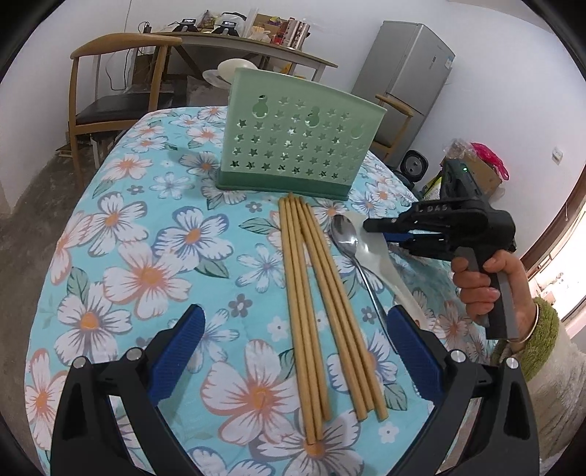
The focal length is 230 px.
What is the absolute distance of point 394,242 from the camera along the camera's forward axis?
10.92 inches

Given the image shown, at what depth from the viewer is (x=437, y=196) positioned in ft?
4.601

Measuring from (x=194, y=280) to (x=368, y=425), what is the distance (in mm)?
170

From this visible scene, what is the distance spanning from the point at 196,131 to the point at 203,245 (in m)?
0.254

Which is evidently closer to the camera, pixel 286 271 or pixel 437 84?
pixel 286 271

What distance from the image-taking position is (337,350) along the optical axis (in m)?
0.155

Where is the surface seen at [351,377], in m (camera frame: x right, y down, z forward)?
(0.042, 0.093, 0.138)

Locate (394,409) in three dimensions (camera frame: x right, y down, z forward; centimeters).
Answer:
(7.9, 12.7, 12.9)

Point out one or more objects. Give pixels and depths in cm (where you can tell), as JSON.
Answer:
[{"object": "cluttered desk", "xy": [249, 47]}, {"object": "white plastic spoon", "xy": [377, 252], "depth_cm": 24.9}, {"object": "green perforated utensil holder", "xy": [293, 142], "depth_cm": 23.7}, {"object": "metal spoon", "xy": [346, 238], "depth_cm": 24.7}, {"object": "grey fridge", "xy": [406, 80], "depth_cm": 143.5}, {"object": "wooden chair", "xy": [110, 91]}]

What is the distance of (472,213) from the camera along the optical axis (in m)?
0.159

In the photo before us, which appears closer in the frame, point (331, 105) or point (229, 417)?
point (229, 417)

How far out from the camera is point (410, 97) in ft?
5.176

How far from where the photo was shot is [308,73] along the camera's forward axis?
5.811 feet

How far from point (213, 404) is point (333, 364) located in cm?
8.9

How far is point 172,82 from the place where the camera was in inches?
46.73

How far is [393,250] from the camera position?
0.870 feet

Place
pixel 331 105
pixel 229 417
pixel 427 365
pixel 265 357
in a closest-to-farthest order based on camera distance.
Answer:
1. pixel 427 365
2. pixel 229 417
3. pixel 265 357
4. pixel 331 105

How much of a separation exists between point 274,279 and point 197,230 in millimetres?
83
